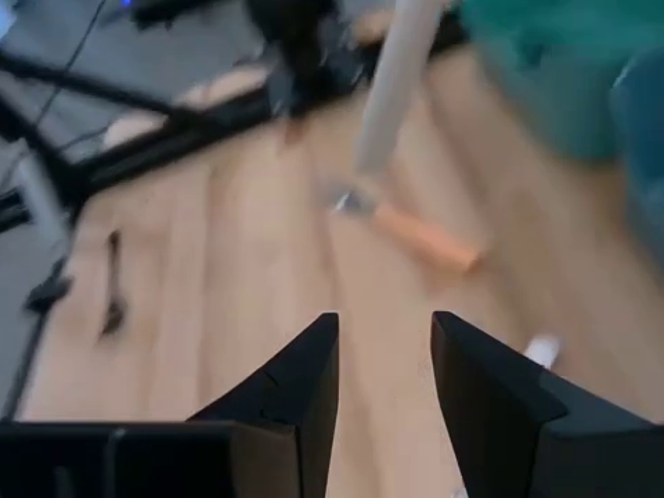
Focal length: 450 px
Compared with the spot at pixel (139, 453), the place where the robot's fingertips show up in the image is higher.
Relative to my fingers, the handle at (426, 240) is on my right.
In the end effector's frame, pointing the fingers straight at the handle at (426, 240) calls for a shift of 57 mm right and 71 mm down.
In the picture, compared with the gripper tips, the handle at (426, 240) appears higher.
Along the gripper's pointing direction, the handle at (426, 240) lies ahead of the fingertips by 266 mm.
